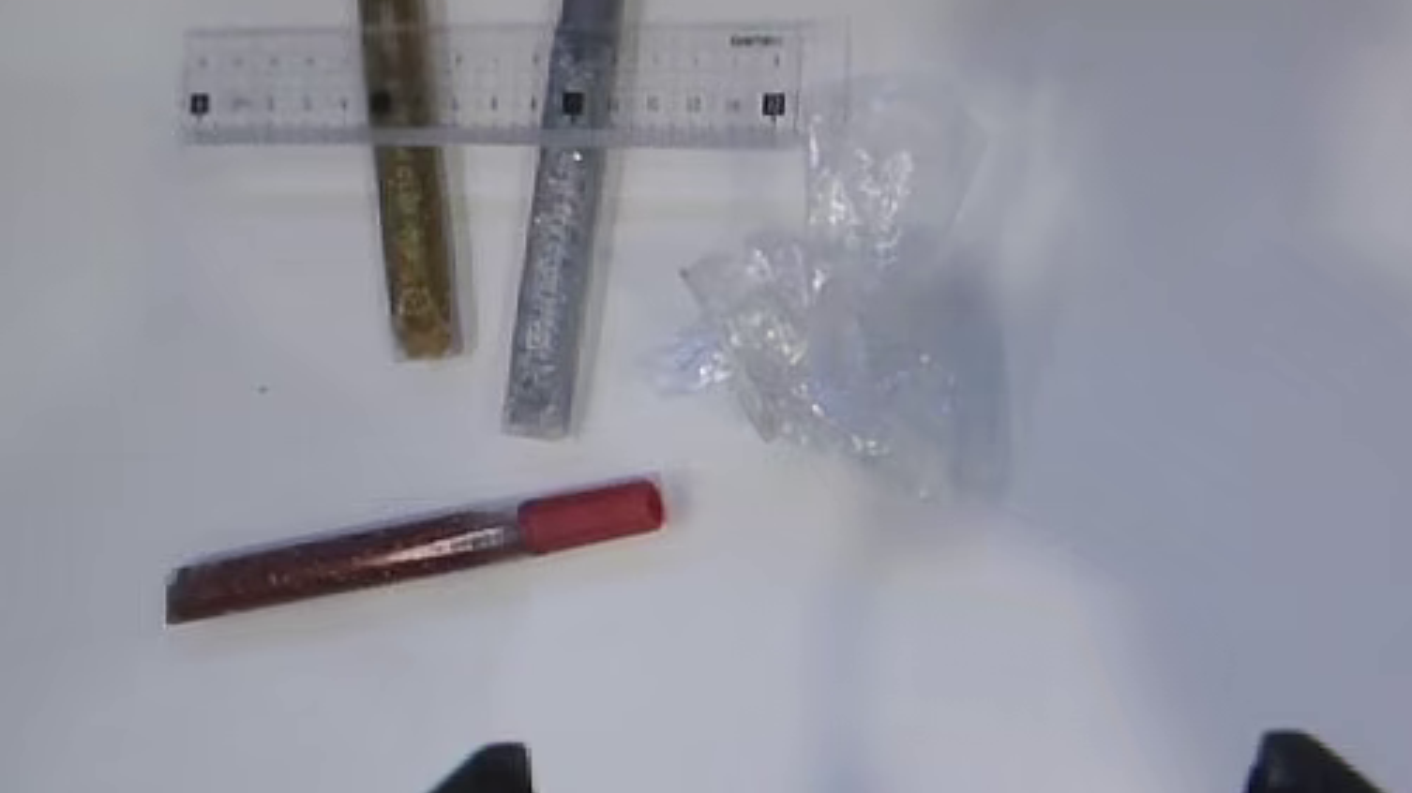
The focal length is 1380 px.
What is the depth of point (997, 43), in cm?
33.7
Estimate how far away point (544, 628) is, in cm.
34.6
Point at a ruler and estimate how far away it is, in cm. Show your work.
Position in the image: (707, 88)
Edges: (181, 85), (828, 85)
Size in the image = 828 - 181 = 647 px
Real size: about 17.1 cm
Depth = focal length * real size / size in the image = 1380 * 17.1 / 647 = 36.5 cm
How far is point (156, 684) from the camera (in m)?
0.362
